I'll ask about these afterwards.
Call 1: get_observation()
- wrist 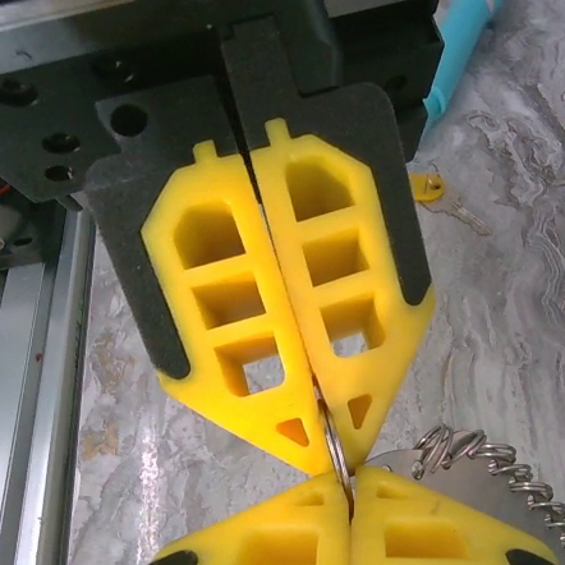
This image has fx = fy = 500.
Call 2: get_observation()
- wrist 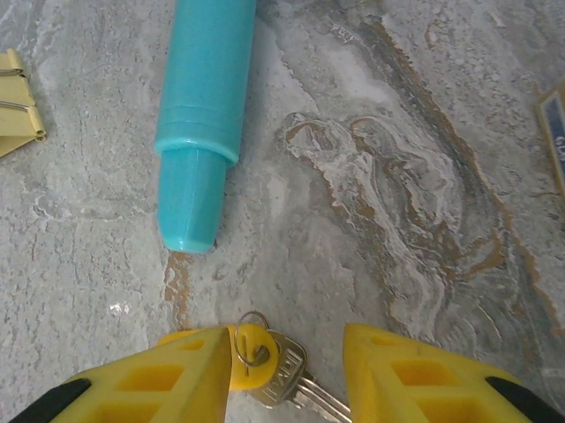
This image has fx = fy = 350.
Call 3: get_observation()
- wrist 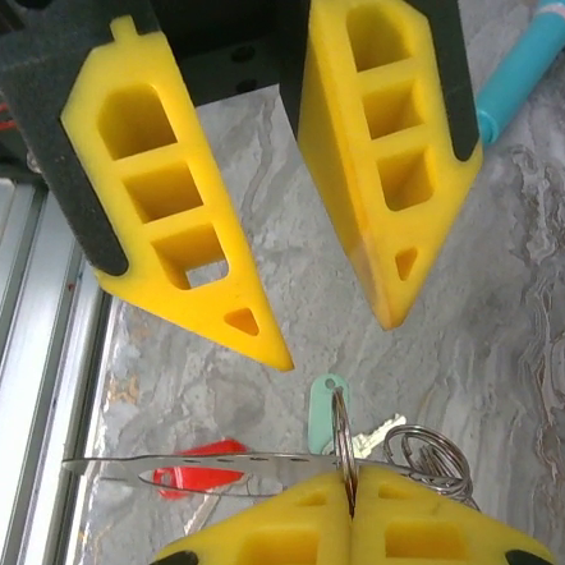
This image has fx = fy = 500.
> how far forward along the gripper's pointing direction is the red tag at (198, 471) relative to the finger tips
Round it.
Approximately 13 cm
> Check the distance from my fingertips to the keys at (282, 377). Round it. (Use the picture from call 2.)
Approximately 4 cm
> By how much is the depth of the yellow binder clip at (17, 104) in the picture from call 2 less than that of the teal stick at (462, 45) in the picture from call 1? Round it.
22 cm
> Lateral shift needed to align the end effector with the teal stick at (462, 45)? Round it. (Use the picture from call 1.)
Right by 9 cm
